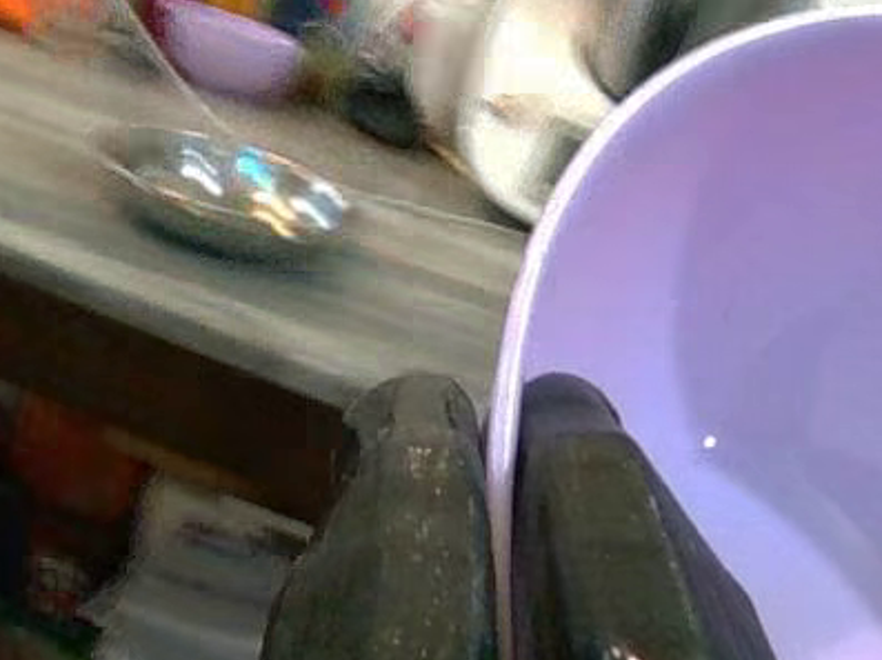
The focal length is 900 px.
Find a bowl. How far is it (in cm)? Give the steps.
Position in the image: (227, 52)
Edges: (160, 30), (295, 75)
Size in pixels = √((295 - 160)² + (75 - 30)²) = 142 px
True size ≈ 13.7 cm
Depth = focal length · true size / size in pixels = 900 · 13.7 / 142 = 86.8 cm
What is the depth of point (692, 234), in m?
0.119
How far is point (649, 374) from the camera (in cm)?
12.5
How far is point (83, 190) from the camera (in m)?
0.502
